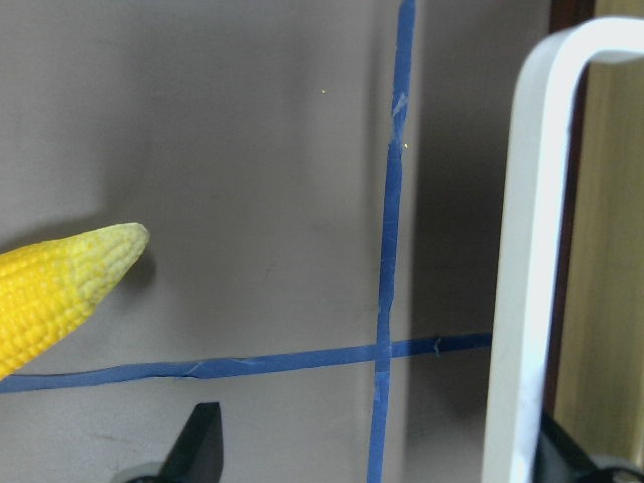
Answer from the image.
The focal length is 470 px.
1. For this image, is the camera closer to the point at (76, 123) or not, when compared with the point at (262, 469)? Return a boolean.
true
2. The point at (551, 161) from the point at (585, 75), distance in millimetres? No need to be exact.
66 millimeters
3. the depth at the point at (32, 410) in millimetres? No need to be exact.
224 millimeters
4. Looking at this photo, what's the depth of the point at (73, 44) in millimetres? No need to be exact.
206 millimeters
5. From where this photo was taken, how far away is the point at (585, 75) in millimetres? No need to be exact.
178 millimeters
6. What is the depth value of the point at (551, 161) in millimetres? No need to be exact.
138 millimeters
